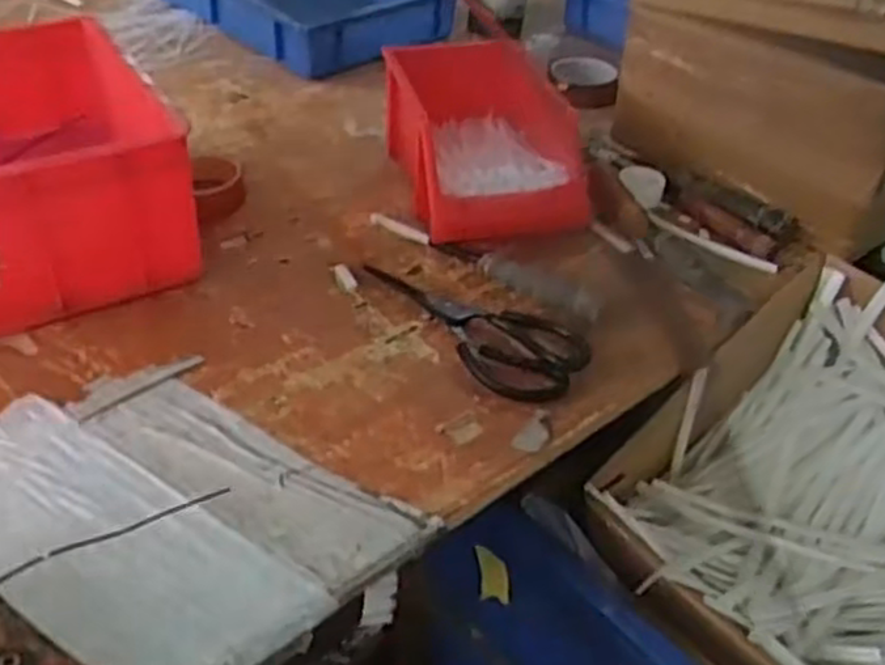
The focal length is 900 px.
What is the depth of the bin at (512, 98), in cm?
91.5
